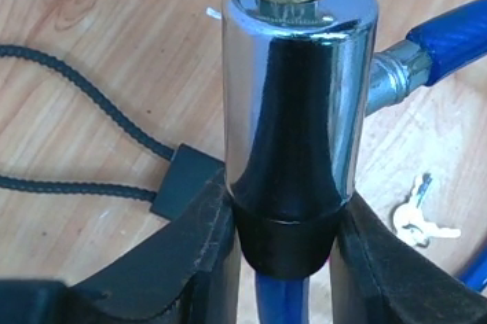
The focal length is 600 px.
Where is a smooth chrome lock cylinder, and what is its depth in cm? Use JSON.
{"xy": [299, 43], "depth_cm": 8.6}
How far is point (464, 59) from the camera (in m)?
0.127
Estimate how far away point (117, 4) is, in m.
0.276
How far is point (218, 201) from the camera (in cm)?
12.0
